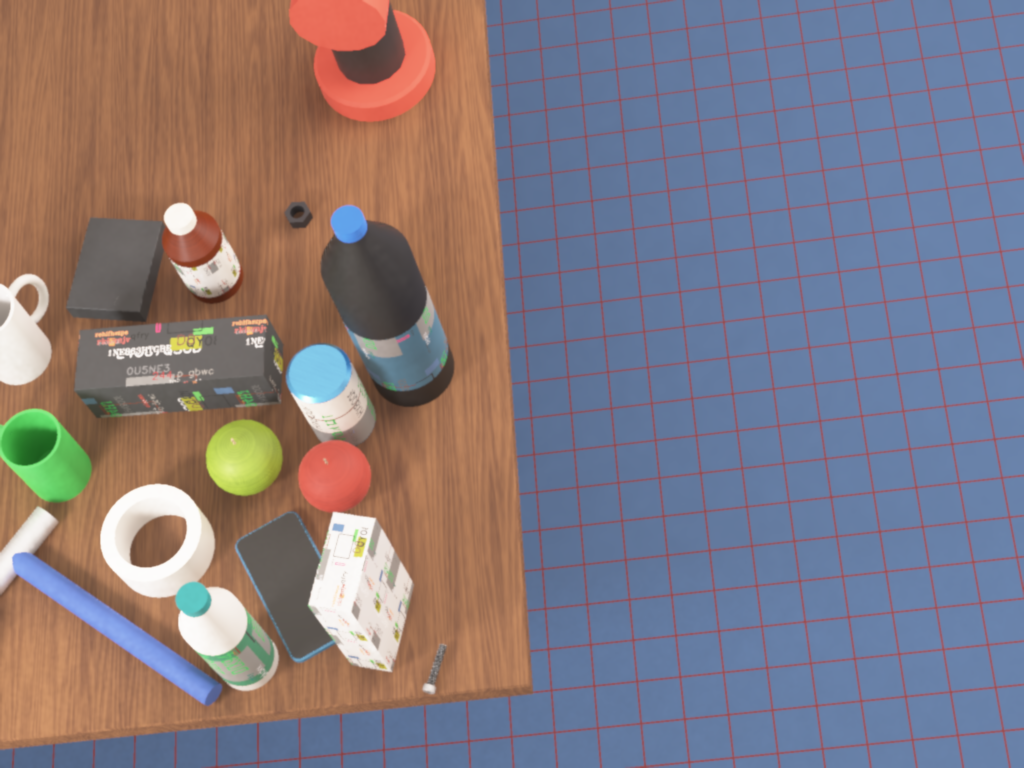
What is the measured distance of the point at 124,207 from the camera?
7.093ft

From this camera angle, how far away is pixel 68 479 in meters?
1.983

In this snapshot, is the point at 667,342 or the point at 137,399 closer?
the point at 137,399

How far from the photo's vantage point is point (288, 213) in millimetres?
2110

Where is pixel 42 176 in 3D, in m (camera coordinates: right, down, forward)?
(-0.536, -0.237, 2.197)

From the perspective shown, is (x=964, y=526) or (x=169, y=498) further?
(x=964, y=526)

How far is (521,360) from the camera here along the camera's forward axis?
2.811 m

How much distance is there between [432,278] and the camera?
2.064 metres

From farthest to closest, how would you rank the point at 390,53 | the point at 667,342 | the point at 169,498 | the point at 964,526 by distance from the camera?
the point at 667,342, the point at 964,526, the point at 390,53, the point at 169,498

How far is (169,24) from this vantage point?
2.264 m

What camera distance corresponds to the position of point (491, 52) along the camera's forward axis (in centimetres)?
305.4

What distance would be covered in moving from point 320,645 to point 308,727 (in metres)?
0.759

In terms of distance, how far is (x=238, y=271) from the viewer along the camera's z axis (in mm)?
2082

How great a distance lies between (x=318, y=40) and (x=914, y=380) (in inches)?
42.45

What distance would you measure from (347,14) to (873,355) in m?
1.060

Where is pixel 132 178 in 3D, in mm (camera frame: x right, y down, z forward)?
(-429, -232, 2177)

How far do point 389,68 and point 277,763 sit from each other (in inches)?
39.38
